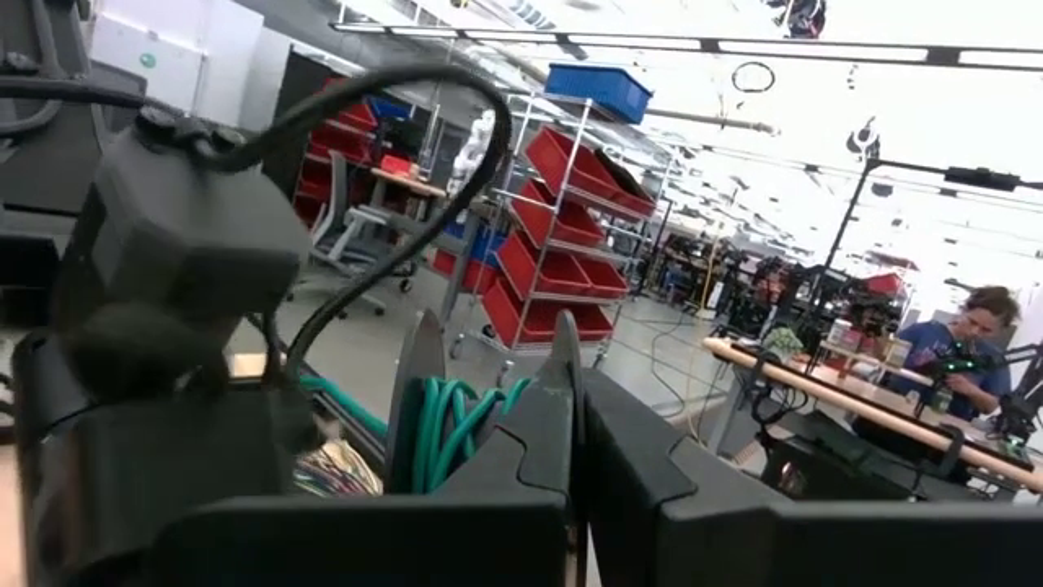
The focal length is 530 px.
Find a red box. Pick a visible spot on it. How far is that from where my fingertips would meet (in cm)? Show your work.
Where the fingertips would meet: at (575, 386), depth ~ 10.9 cm
Red box: at (563, 279), depth ~ 328.1 cm
Forward = object depth - fingertip depth = 328.1 - 10.9 = 317.2 cm
Right of the fingertips ~ 23.1 cm
Down from the fingertips ~ -12.1 cm
Distance = sqrt(forward**2 + right**2 + down**2) = sqrt(317.2**2 + 23.1**2 + (-12.1)**2) = 318.3 cm
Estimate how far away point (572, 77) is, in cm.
308.6
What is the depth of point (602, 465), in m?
0.080
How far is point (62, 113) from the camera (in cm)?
25.1
